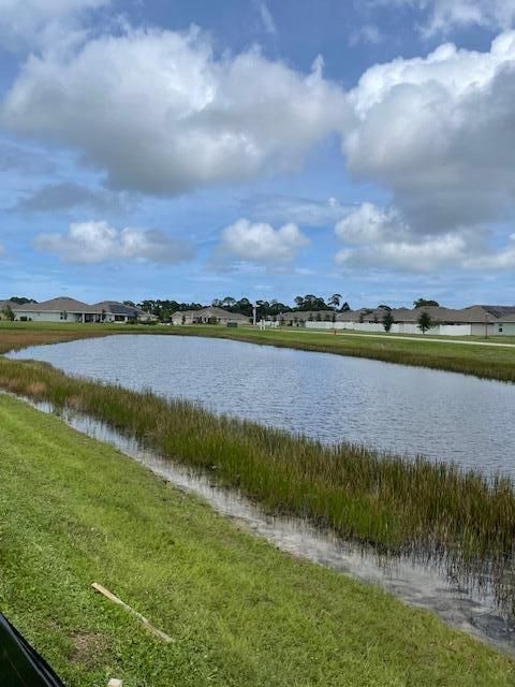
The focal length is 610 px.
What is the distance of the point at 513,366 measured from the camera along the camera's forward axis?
4188 cm

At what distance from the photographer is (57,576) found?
545cm

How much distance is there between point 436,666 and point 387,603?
138 cm

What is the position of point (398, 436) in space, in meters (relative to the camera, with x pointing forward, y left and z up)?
(19.73, -4.54, -2.99)

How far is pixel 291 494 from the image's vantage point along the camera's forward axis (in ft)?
37.4

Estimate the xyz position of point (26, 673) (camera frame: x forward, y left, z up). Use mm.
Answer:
(2611, 985, -1405)

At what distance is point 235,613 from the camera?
5.72 meters

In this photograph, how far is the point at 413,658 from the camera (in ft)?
18.7

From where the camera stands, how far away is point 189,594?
19.3 feet

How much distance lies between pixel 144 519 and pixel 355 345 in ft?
211

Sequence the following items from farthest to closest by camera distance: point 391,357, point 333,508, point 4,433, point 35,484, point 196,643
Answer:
point 391,357 > point 4,433 > point 333,508 > point 35,484 > point 196,643

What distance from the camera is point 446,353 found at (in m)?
54.3

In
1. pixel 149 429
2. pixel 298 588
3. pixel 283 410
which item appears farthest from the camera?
pixel 283 410

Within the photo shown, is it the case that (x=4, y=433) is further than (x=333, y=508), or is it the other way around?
(x=4, y=433)

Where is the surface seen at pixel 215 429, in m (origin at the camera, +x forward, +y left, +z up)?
(16.38, 1.13, -2.31)

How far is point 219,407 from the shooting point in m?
23.7

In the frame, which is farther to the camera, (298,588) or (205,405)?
(205,405)

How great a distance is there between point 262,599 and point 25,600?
2.37 metres

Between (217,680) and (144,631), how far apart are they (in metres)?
0.72

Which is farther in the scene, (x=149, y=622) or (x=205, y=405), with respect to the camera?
(x=205, y=405)

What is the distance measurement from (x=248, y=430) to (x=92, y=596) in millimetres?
11638

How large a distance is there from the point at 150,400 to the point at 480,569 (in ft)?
47.7

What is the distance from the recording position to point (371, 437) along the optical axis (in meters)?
19.2
